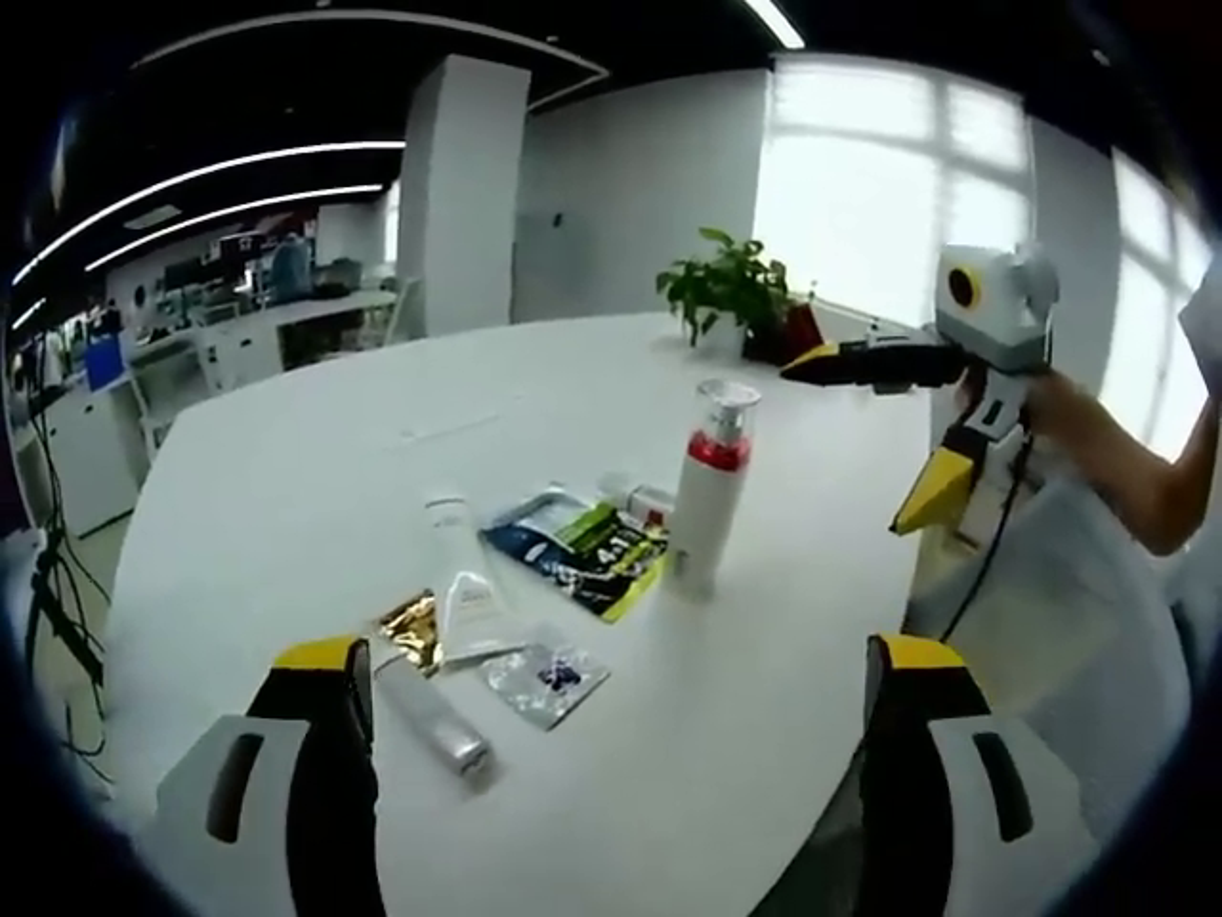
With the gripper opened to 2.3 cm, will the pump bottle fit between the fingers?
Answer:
no
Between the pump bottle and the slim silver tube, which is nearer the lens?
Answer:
the slim silver tube
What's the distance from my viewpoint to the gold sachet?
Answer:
24.3 cm
